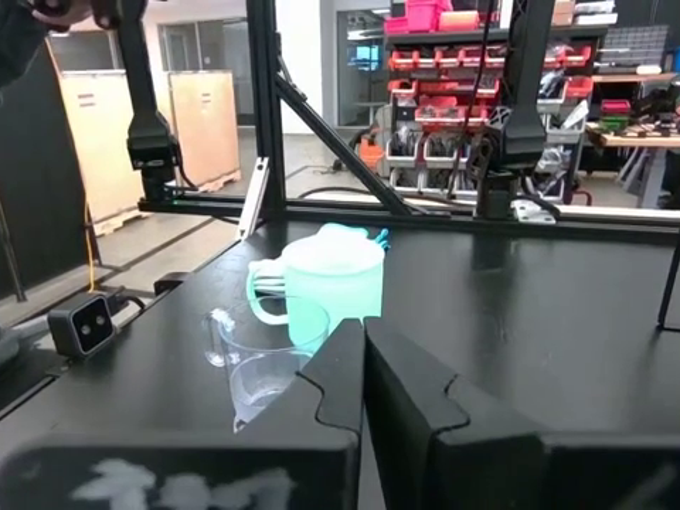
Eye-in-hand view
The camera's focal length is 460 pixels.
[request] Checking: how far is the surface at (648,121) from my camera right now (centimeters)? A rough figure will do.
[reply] Maybe 235 cm.
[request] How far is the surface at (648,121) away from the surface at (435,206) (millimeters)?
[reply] Close to 2172 mm.
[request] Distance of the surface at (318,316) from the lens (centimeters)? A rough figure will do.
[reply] Around 37 cm.
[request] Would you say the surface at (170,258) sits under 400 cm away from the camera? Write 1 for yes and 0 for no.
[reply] 1
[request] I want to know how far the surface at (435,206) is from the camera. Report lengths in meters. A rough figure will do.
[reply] Its depth is about 0.77 m.
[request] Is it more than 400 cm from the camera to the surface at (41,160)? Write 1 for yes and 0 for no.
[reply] 0
